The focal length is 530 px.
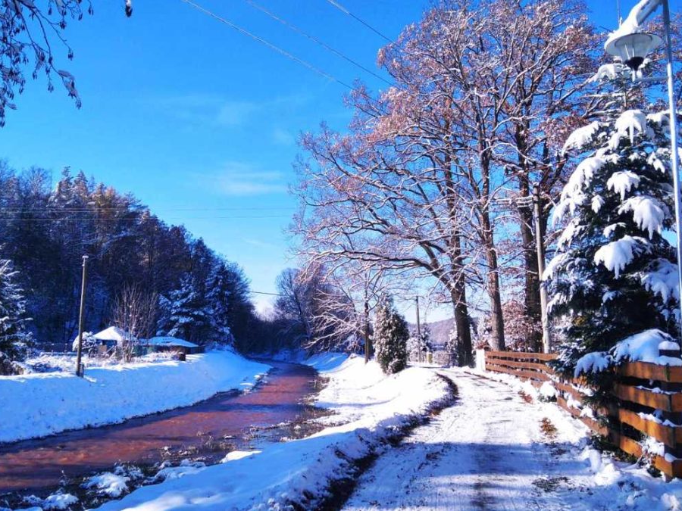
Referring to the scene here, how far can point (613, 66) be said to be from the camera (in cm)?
737

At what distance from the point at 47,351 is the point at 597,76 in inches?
1398

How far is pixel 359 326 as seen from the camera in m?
27.1

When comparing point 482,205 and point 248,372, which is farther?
point 248,372

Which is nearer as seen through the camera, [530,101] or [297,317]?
[530,101]

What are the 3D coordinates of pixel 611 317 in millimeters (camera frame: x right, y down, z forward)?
(3542, 813, 7015)

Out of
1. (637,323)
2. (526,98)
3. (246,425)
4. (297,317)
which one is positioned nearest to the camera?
(637,323)

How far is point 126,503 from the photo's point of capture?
5771mm

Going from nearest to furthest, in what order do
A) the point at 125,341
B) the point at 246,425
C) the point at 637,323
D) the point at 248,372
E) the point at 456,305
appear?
the point at 637,323, the point at 246,425, the point at 456,305, the point at 125,341, the point at 248,372

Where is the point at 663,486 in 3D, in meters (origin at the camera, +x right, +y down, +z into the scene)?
(2.96, 2.13, 4.94)

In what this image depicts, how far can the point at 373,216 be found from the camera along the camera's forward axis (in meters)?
22.4

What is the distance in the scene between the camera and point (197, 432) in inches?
557

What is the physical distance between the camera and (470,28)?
18.1 m

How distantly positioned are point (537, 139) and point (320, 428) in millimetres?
11326

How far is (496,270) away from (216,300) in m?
54.9

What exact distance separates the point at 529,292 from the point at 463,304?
2612 mm

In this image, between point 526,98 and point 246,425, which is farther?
point 526,98

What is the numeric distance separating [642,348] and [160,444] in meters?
10.6

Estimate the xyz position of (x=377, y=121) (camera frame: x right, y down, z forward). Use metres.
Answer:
(1.44, -5.28, 21.01)

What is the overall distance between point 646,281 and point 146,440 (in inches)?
458

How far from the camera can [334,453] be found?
21.9ft

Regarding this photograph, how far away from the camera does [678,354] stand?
5471 millimetres

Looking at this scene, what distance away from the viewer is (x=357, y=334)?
146 ft
